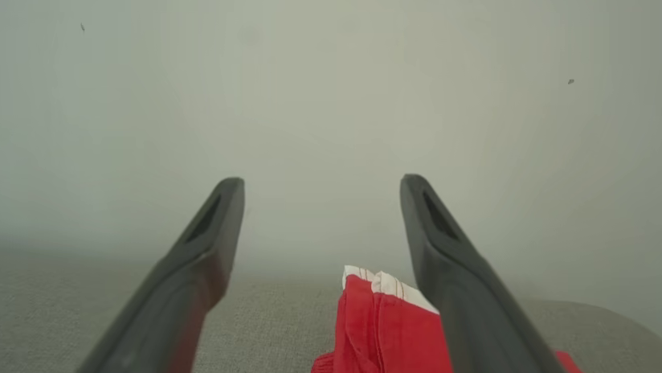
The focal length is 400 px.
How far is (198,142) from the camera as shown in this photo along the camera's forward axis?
0.48 metres

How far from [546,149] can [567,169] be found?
0.129 feet

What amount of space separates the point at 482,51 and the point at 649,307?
0.46 meters

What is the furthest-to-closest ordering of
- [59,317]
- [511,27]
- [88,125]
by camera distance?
[88,125] > [511,27] > [59,317]

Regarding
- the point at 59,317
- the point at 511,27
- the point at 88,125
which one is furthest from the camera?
the point at 88,125

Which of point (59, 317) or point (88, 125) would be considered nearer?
point (59, 317)

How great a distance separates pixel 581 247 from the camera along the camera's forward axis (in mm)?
518

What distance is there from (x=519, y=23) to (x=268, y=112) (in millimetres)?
284

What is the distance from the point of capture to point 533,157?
460mm

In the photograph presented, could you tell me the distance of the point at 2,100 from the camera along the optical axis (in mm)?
461

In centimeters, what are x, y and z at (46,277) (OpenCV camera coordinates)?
(-22.8, 7.3, 32.3)

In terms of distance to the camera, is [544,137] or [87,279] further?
[544,137]

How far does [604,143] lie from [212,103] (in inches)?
17.82

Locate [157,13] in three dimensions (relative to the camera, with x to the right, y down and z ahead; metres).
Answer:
(-0.183, -0.182, 0.401)

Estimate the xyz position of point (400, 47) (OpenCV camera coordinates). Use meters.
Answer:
(0.074, -0.146, 0.405)

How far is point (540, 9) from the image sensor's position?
0.38 meters

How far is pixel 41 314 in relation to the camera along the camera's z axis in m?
0.29

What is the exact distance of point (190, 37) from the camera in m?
0.41

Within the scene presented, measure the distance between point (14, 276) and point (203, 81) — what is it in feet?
0.81

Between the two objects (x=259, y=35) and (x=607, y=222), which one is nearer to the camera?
(x=259, y=35)

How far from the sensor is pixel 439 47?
403 mm

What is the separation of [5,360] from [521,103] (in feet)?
1.62

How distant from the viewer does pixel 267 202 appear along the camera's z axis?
1.699 feet
